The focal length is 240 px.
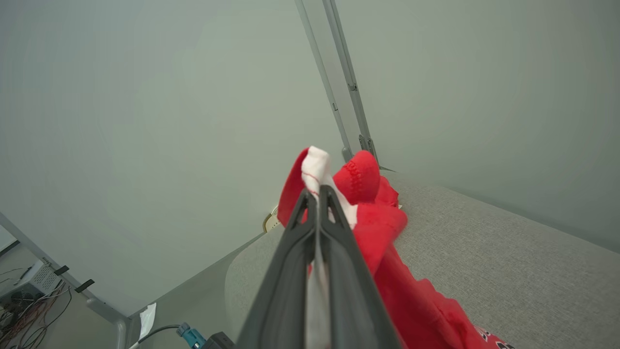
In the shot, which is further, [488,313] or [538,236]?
[538,236]

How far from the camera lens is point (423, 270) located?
0.344 m

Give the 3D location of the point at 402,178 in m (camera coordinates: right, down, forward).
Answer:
(0.207, 0.012, 0.546)

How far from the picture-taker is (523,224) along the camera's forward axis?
0.360 meters

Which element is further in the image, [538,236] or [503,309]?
[538,236]

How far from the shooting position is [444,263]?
341 millimetres

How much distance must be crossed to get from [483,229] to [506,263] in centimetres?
6.9

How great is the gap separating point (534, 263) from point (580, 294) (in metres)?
0.053

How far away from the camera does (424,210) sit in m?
0.448

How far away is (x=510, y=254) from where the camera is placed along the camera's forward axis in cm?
32.5

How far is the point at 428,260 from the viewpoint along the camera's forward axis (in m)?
0.355

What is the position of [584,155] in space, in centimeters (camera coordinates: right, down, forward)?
(47.0, -3.0, 39.6)

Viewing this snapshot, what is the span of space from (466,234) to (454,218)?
1.57 inches

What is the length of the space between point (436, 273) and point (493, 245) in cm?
9.7

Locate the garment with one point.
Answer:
(387, 228)

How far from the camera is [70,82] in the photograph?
1.811 ft

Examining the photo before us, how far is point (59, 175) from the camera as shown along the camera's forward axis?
0.599 metres
